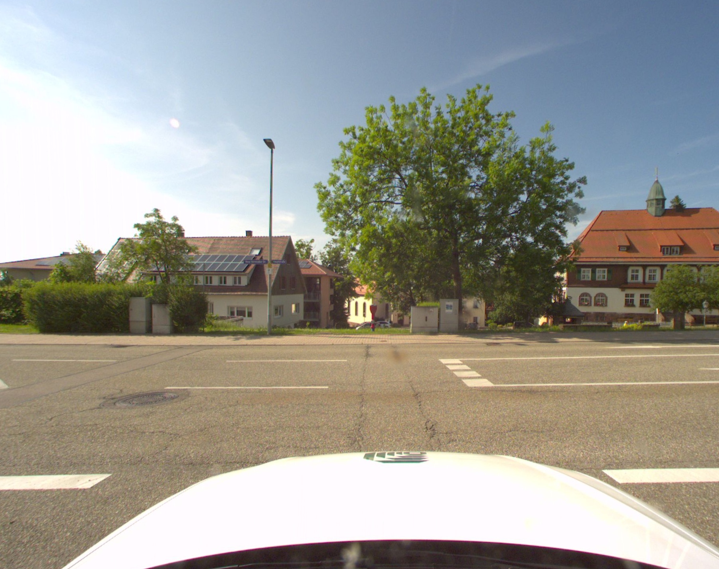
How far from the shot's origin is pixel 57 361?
10732mm

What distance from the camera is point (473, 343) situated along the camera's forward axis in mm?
13162

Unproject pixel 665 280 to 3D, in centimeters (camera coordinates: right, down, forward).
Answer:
(3661, -44, 4335)

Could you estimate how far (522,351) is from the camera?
35.7 feet

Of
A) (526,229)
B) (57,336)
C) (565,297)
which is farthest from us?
(565,297)

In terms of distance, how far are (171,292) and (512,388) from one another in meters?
15.0

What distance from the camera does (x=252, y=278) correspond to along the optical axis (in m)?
41.1

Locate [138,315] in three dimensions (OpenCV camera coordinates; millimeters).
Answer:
(-9142, 1318, 16842)

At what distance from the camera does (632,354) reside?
9.99 metres

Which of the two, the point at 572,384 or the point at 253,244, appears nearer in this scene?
the point at 572,384

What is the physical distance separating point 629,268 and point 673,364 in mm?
53909

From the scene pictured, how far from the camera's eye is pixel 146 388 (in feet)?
23.5

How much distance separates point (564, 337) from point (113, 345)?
16.6m

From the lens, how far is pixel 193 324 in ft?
56.8

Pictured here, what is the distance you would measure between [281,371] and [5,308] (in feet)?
81.9

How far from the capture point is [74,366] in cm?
991

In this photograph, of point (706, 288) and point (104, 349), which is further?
point (706, 288)

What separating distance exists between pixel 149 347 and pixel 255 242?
32.3 m

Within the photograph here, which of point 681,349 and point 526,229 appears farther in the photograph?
point 526,229

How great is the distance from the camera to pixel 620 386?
6488 millimetres

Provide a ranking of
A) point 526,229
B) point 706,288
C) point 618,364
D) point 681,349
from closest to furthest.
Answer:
point 618,364, point 681,349, point 526,229, point 706,288

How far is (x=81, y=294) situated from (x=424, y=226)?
14.7m

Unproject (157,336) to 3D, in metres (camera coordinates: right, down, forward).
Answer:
(-8.05, 2.10, 16.11)
